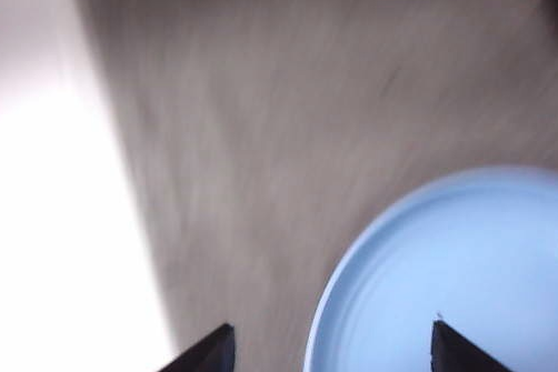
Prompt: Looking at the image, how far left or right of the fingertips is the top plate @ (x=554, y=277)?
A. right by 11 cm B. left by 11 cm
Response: A

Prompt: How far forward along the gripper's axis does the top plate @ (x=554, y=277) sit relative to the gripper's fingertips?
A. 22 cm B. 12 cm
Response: B

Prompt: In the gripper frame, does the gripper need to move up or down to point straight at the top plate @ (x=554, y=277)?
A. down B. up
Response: A

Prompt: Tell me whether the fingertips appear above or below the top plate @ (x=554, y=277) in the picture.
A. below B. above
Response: A

